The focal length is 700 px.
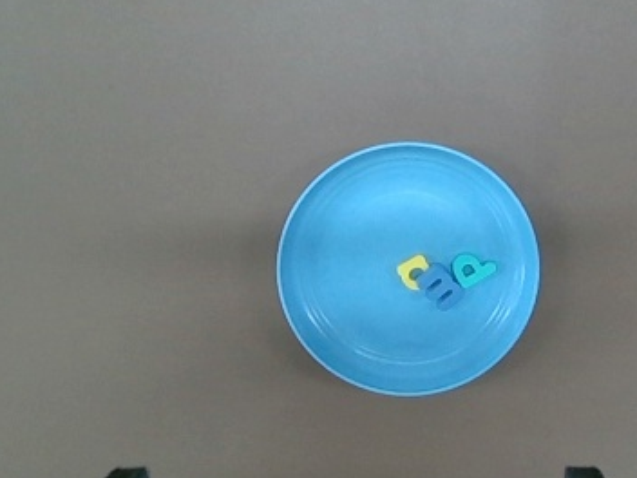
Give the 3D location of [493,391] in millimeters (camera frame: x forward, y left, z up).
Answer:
(563, -143, -125)

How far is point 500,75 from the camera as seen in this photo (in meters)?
0.509

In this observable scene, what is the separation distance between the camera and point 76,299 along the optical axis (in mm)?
586

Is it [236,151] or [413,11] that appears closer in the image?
[413,11]

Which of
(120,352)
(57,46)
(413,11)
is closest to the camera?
(413,11)

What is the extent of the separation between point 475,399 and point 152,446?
0.270 meters

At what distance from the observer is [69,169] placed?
56.3 centimetres

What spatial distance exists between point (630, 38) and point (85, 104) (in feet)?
1.352

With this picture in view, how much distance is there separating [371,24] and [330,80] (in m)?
0.052

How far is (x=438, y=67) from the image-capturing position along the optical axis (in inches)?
20.21

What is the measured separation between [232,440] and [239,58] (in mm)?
309

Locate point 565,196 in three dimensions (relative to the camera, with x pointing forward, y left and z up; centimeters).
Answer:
(52.2, -19.1, 3.3)

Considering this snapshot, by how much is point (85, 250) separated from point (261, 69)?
0.200 m

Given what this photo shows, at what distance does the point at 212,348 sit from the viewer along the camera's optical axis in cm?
58.2

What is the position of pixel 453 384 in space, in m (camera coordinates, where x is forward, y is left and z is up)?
(0.539, -0.105, -0.113)

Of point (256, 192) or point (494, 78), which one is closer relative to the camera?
point (494, 78)

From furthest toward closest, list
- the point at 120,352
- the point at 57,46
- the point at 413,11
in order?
the point at 120,352, the point at 57,46, the point at 413,11

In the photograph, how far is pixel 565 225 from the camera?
20.76 inches

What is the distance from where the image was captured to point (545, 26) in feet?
1.632

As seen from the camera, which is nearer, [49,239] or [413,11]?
[413,11]

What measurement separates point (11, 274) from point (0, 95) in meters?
0.140

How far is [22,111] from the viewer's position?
0.558 m

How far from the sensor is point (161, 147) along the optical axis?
0.551 m
